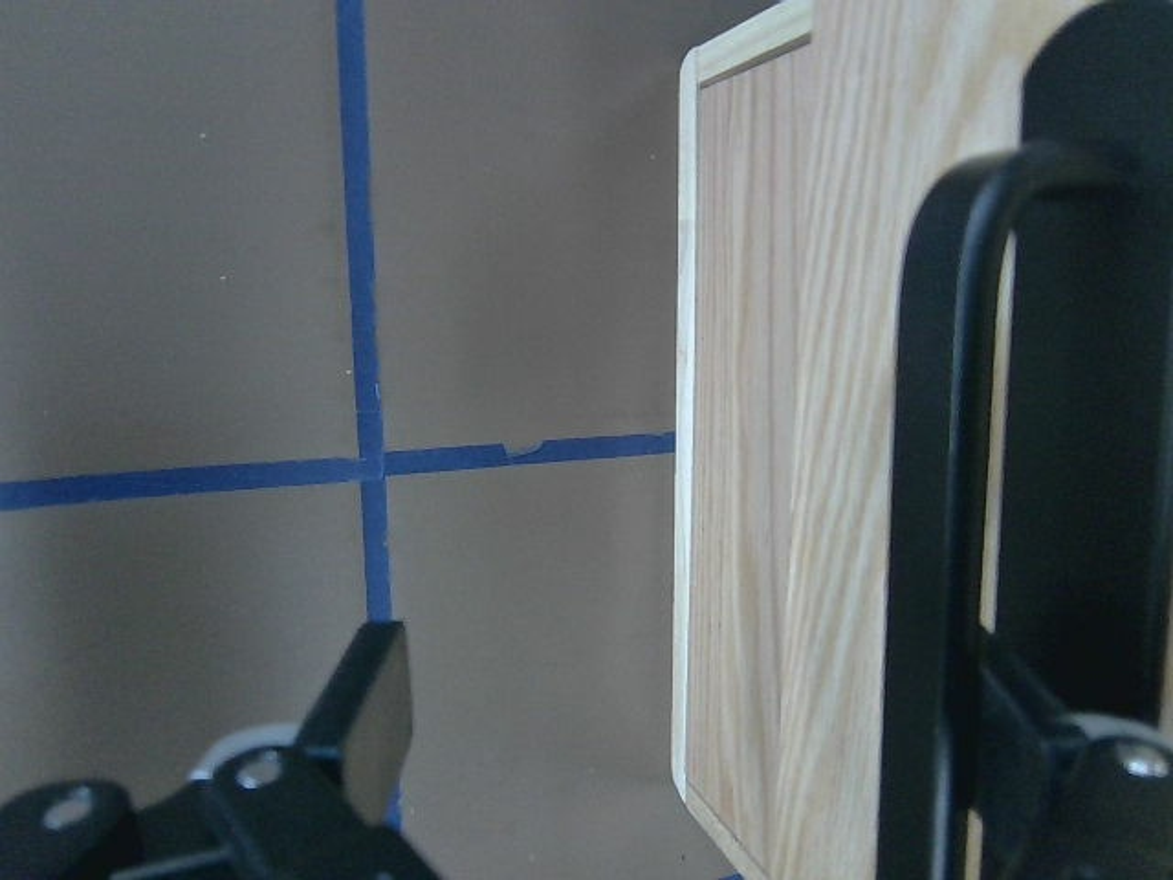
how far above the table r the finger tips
214mm.
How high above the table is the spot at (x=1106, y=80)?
242mm.
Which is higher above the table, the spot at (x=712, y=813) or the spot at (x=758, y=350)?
The spot at (x=758, y=350).
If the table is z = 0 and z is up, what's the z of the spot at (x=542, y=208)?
0mm.
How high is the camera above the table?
348mm.
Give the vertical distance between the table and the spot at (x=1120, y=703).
262mm.
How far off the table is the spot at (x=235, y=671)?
0mm.
